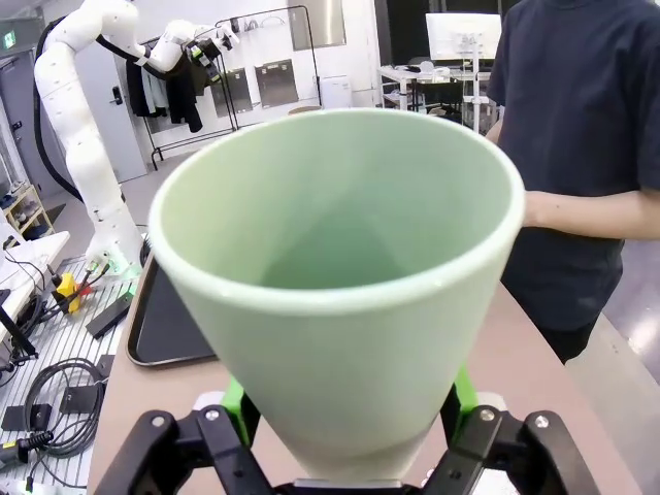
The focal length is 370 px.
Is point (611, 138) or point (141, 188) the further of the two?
point (141, 188)

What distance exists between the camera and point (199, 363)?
465 mm

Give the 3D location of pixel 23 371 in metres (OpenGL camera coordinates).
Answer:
(-0.764, -0.277, -0.655)

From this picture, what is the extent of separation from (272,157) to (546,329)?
65.7cm

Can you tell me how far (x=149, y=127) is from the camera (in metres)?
3.836

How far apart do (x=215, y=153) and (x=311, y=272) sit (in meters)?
0.056

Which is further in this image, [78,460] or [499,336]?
[78,460]

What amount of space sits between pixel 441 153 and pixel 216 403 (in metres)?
0.099

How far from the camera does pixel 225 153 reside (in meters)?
0.093

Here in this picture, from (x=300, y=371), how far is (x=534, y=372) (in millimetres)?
422

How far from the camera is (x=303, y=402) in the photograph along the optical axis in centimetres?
7.5

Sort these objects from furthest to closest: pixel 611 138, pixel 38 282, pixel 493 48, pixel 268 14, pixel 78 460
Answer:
pixel 268 14
pixel 493 48
pixel 38 282
pixel 78 460
pixel 611 138

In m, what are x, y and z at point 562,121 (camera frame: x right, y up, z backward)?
(0.338, 0.203, -0.442)

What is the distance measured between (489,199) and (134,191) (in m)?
4.098

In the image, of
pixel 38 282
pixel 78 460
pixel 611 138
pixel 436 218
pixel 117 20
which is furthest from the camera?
pixel 38 282

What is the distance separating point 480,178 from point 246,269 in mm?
72

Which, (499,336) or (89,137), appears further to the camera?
(89,137)

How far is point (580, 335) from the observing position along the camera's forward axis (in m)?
0.584

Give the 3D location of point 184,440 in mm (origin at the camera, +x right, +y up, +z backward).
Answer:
(-41, -51, -89)

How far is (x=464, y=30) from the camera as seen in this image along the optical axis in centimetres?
252.3

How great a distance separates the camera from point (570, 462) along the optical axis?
6.8 centimetres

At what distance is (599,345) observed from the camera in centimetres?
131.2

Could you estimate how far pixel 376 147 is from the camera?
0.106m
